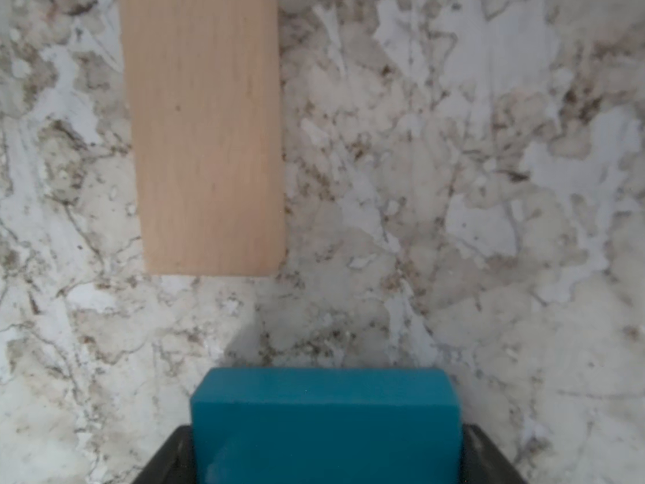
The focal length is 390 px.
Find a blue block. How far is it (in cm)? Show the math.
Position in the image: (317, 445)
Edges: (194, 445), (460, 448)
Apparent size = √((460 - 194)² + (448 - 445)²) = 266 px
Real size ≈ 5.7 cm
Depth = focal length × real size / apparent size = 390 × 5.7 / 266 = 8.4 cm
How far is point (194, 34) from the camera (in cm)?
7.5
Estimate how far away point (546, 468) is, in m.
0.096
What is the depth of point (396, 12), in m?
0.082
